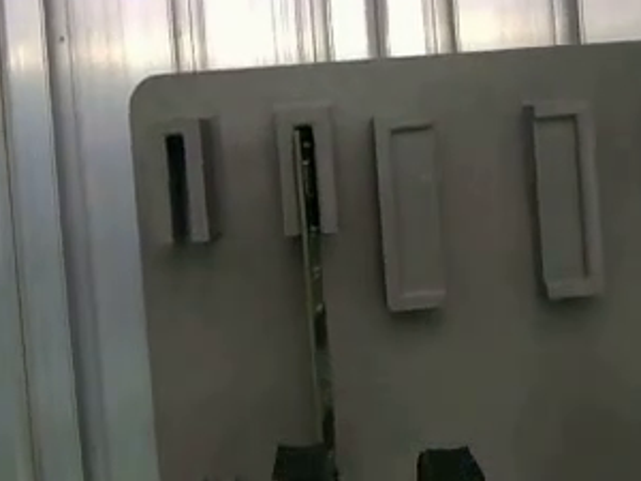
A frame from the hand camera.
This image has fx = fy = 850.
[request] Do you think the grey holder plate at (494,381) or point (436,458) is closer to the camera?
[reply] Point (436,458) is closer to the camera.
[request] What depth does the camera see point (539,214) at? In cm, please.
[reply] Approximately 25.4 cm.
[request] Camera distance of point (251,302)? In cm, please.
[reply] 26.1 cm from the camera.
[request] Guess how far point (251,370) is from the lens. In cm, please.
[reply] 26.3 cm or so.
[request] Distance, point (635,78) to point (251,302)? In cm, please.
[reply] Roughly 13.7 cm.
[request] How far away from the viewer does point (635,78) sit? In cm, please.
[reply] Somewhere near 25.7 cm.
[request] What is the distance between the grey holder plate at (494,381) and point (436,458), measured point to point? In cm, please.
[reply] About 11.8 cm.
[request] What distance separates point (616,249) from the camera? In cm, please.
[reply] That's 26.2 cm.
